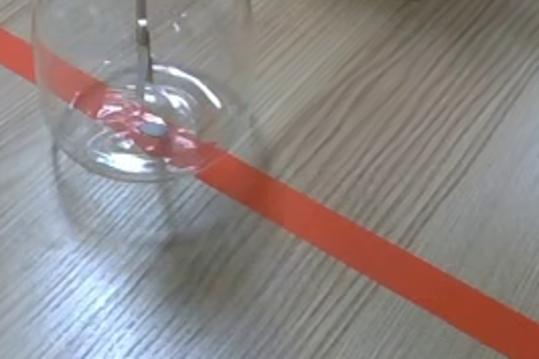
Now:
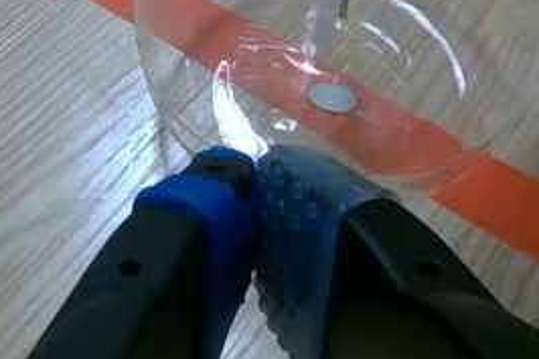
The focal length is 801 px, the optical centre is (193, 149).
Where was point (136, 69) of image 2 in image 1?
[40, 115]
